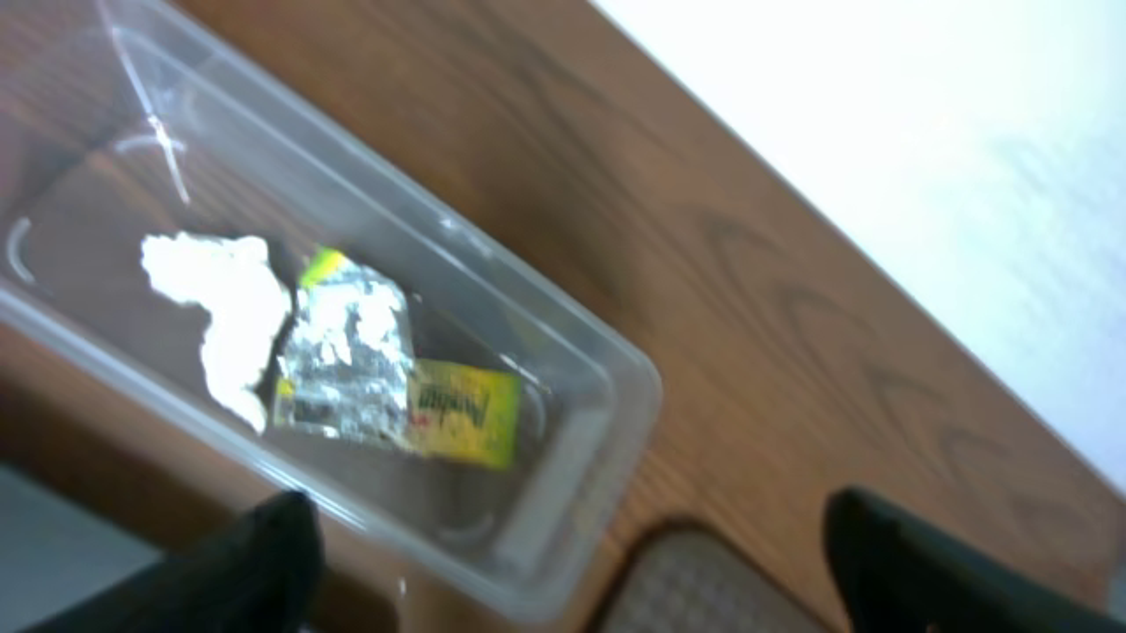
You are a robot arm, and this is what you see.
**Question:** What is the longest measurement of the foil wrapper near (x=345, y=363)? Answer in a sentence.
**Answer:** It's about 9.1cm long.

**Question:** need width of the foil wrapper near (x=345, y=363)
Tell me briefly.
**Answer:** 6.2cm or so.

